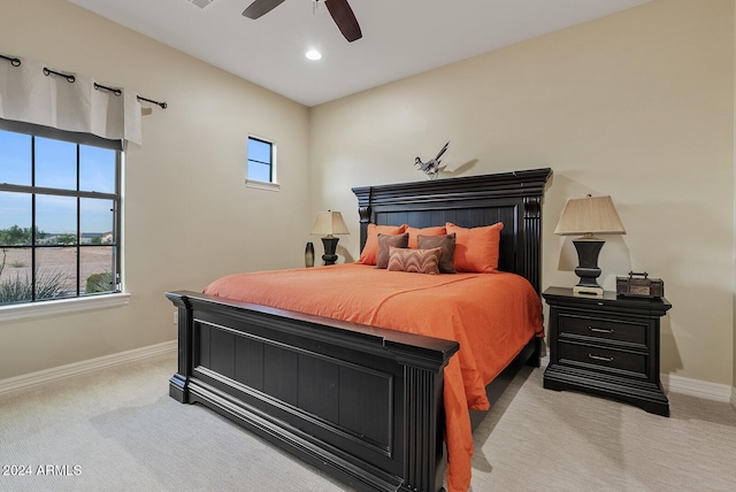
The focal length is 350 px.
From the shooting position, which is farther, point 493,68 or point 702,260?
point 493,68

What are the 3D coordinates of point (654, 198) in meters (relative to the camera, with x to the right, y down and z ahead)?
(2.17, -0.36, 2.65)

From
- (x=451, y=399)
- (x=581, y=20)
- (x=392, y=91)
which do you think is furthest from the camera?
(x=392, y=91)

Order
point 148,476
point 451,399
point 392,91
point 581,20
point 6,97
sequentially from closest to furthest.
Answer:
point 451,399, point 148,476, point 6,97, point 581,20, point 392,91

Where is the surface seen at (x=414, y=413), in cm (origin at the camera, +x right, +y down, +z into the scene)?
(18, 64, 133)

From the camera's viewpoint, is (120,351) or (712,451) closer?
(712,451)

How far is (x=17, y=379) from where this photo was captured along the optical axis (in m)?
2.47

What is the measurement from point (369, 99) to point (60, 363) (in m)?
3.94

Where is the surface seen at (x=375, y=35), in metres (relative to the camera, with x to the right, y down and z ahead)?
(0.07, -1.89, 3.13)

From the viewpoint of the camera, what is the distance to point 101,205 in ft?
9.77

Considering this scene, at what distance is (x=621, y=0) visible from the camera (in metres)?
2.67

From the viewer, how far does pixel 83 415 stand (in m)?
2.13

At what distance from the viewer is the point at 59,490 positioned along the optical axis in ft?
4.93

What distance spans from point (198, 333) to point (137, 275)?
1.27 m

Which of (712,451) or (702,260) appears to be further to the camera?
(702,260)

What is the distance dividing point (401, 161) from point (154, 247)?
8.80ft

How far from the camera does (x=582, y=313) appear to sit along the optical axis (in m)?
2.47

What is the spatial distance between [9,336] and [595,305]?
4.09 meters

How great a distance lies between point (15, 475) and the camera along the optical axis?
62.6 inches

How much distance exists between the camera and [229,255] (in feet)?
12.7

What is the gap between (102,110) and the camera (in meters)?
2.84

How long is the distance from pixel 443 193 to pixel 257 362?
2.45 meters

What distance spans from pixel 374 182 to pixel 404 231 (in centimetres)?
98
